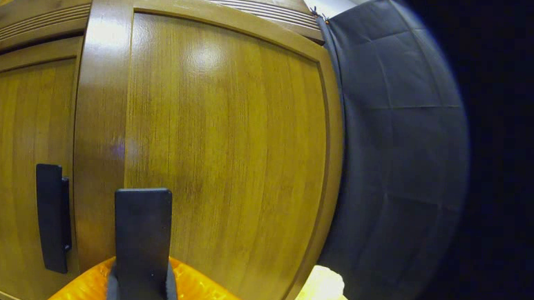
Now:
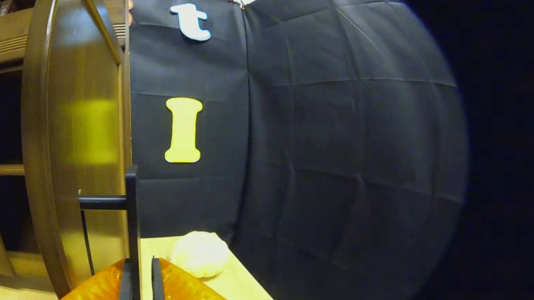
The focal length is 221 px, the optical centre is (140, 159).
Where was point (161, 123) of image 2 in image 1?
hidden
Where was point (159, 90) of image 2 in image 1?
hidden
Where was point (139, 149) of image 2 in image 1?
hidden
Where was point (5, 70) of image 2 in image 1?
hidden
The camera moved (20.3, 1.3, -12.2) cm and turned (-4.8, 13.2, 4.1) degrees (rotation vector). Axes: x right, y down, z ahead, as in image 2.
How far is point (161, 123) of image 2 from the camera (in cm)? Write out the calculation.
Match in image 1: hidden, so can't triangulate
Depth: about 93.0 cm
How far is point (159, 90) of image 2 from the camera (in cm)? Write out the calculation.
Match in image 1: hidden, so can't triangulate
Depth: about 90.4 cm
